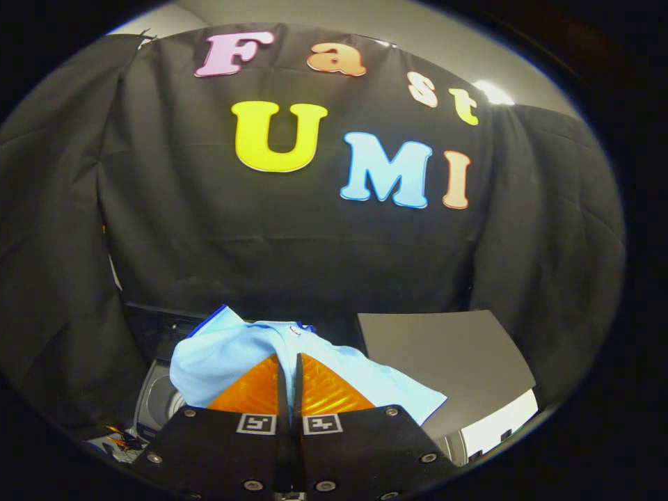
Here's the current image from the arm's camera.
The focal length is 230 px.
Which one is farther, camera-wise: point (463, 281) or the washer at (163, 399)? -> Point (463, 281).
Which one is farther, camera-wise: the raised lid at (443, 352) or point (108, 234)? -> Point (108, 234).
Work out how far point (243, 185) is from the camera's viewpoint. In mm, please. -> About 712 mm.
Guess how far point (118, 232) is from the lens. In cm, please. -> About 49.1 cm.
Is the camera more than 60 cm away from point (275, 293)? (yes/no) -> Yes.
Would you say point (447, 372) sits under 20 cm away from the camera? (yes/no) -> No.
